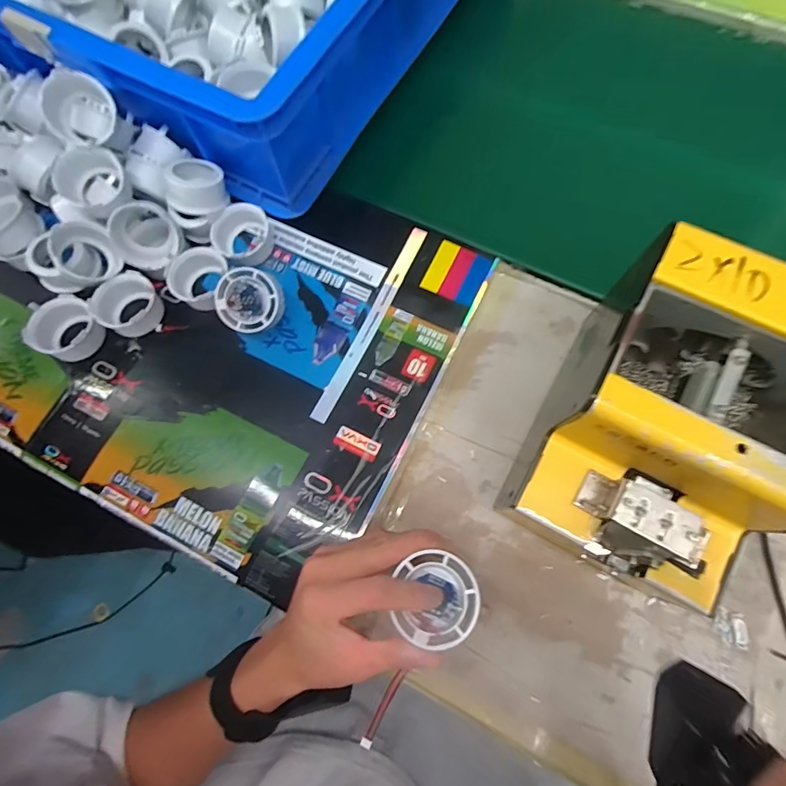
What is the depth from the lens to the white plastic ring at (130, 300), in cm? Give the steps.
Edges: (92, 318), (153, 284)
Physical size across the view ≈ 6.3 cm
Size in pixels = √((153 - 92)² + (318 - 284)²) = 70 px
Focal length ≈ 430 px
Depth = focal length · physical size / size in pixels = 430 · 6.3 / 70 = 38.7 cm
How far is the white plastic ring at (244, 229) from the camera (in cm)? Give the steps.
Edges: (209, 234), (273, 234)
Physical size across the view ≈ 6.0 cm
Size in pixels = 273 - 209 = 64 px
Depth = focal length · physical size / size in pixels = 430 · 6.0 / 64 = 40.3 cm
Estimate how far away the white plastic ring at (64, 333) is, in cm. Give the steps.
Edges: (21, 332), (106, 332)
Physical size across the view ≈ 7.5 cm
Size in pixels = 106 - 21 = 85 px
Depth = focal length · physical size / size in pixels = 430 · 7.5 / 85 = 37.9 cm
